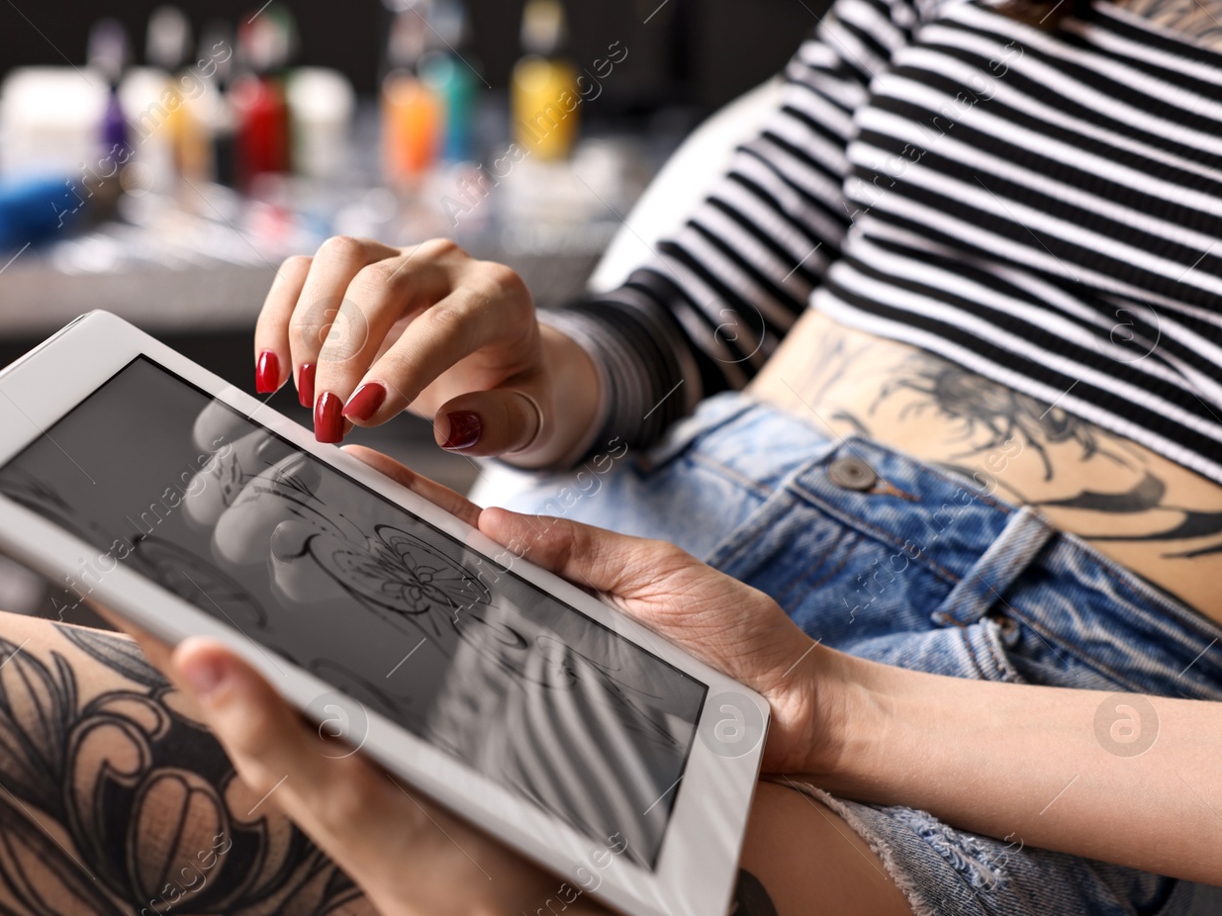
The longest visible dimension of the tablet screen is 7.5 in.
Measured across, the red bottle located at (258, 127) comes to 1.3 in.
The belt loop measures 0.5 in across.
